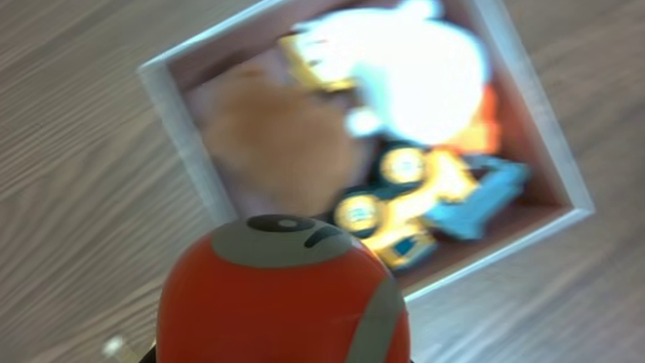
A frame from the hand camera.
I'm about to grab the brown plush. How wide is it?
(a) 31mm
(b) 66mm
(b)
how long the brown plush is?
(a) 144mm
(b) 97mm
(b)
I'd like the distance from the camera to the brown plush.
(a) 723mm
(b) 241mm
(c) 1252mm
(d) 418mm
(b)
